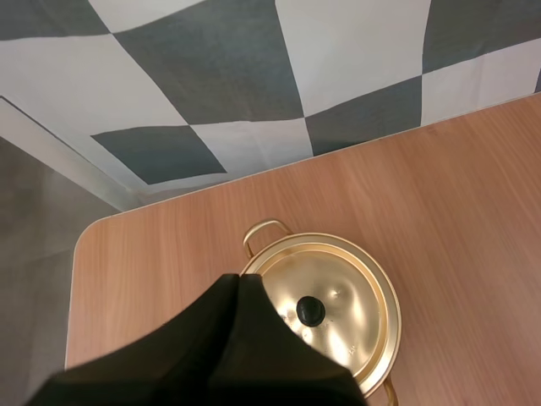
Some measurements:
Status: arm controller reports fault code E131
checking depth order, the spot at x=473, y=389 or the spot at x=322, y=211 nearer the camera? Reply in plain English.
Comparing how far the spot at x=473, y=389 and the spot at x=322, y=211 are from the camera, the nearer is the spot at x=473, y=389.

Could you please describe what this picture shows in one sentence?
A gold-coloured pot with a lid sits on a wooden tabletop beside a grey and white checkered surface, with a dark gripper reaching in from the bottom.

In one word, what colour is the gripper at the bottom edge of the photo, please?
Black

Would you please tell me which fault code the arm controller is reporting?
Fault code E131

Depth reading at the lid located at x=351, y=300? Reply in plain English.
The camera is separated from the lid located at x=351, y=300 by 0.325 m.

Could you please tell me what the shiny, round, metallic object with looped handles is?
It is a lidded pot.

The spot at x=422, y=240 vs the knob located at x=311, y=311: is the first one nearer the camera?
no

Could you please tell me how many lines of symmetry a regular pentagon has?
A regular pentagon has five lines of symmetry.

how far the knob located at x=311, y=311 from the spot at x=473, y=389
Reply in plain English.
The distance of the knob located at x=311, y=311 from the spot at x=473, y=389 is about 0.191 m.

